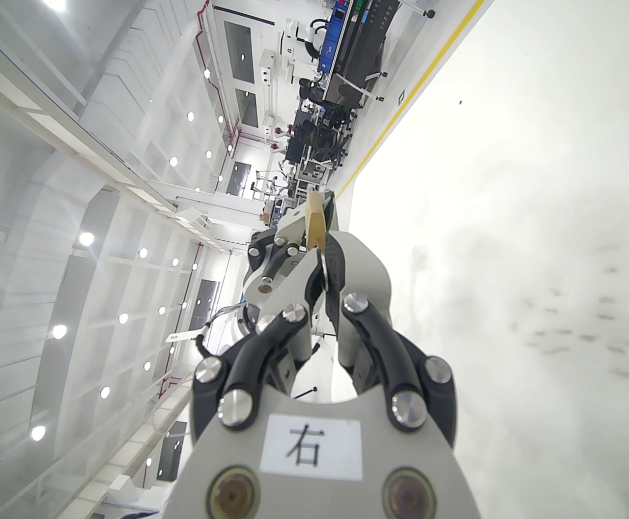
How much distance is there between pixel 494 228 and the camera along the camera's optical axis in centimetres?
20.5

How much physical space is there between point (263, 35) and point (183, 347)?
7503 mm

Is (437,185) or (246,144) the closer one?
(437,185)

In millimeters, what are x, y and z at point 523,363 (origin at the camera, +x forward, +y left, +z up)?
(159, -147, -83)

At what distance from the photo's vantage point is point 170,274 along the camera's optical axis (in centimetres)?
541.2

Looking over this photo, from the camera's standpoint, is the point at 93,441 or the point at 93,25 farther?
the point at 93,441

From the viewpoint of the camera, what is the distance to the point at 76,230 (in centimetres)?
282.7

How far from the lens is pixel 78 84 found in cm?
250.6

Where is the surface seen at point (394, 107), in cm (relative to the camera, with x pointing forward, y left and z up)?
(244.0, -82.2, 146.7)

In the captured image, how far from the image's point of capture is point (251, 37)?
4673mm

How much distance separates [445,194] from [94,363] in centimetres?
523.6

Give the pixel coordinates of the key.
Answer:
(326, 278)

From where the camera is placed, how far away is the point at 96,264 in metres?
3.286

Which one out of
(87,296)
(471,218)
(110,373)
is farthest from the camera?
(110,373)

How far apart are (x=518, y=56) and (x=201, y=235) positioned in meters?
6.411

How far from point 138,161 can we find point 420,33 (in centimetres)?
421.4

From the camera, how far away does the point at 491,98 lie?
230 mm

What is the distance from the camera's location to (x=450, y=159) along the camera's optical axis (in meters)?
0.280
